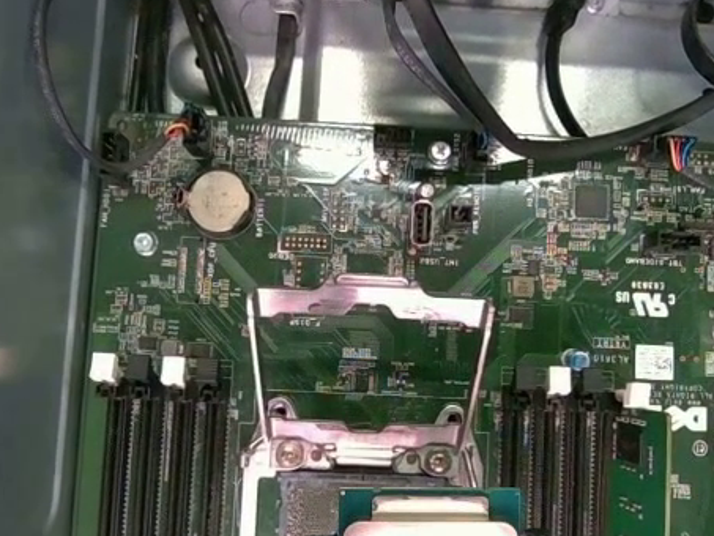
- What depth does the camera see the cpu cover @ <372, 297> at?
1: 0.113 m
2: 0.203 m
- 2
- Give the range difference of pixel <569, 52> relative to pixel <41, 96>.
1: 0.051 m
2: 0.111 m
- 1
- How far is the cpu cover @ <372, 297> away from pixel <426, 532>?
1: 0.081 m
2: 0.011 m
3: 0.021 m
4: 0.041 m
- 1
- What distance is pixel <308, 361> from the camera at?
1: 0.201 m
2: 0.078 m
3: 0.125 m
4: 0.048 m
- 1
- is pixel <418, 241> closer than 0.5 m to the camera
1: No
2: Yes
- 2
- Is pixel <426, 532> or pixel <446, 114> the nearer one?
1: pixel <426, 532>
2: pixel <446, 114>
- 1
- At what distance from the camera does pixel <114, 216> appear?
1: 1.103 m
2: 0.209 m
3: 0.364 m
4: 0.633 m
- 2
